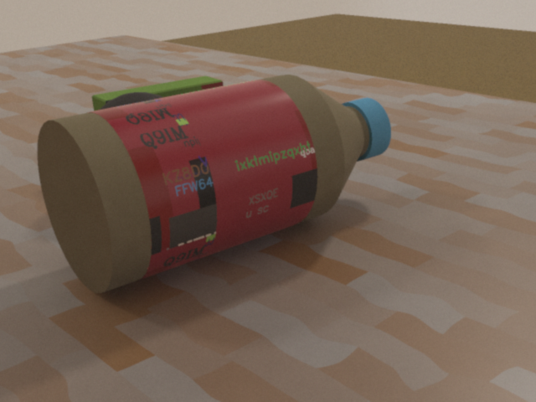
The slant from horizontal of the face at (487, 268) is 0°.
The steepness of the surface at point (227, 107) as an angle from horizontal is 28°.
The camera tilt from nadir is 69°.
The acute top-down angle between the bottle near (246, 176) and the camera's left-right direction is 35°.
